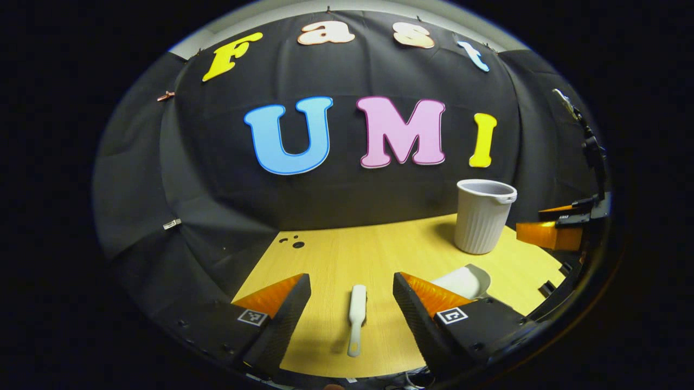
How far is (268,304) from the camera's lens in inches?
3.47

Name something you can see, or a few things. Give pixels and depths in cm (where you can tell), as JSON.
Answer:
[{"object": "white dustpan", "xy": [465, 280]}, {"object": "small white broom", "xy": [357, 320]}, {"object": "ribbed grey garbage bin", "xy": [481, 216], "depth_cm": 39.4}, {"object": "light wooden desktop", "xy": [347, 255], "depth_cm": 55.3}]

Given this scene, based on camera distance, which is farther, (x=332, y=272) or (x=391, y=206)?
(x=391, y=206)

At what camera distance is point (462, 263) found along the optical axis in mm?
414

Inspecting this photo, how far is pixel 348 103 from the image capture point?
0.503 m

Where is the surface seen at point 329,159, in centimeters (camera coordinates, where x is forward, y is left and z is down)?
(59.2, 6.0, -15.4)

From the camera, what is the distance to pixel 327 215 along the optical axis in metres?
0.697

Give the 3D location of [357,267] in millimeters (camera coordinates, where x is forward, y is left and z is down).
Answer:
(481, -32, 238)

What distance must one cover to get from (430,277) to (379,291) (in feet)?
0.482

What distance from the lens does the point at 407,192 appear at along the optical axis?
0.663 meters

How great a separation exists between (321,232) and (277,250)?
212mm

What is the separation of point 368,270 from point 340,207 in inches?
12.11

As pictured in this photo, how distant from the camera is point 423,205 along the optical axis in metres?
0.685

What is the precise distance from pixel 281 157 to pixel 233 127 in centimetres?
24.4

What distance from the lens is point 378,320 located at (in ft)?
0.927

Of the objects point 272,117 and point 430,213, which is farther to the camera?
point 430,213

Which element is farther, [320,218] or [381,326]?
[320,218]

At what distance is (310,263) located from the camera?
52.2 centimetres
